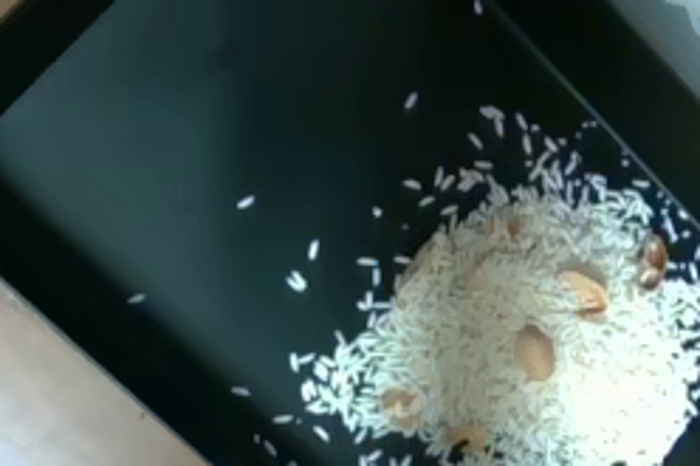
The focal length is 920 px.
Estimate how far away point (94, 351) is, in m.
0.29
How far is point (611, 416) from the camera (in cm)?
32.9
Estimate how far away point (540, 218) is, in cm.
32.1
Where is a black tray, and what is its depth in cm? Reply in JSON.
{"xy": [196, 77], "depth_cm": 30.0}
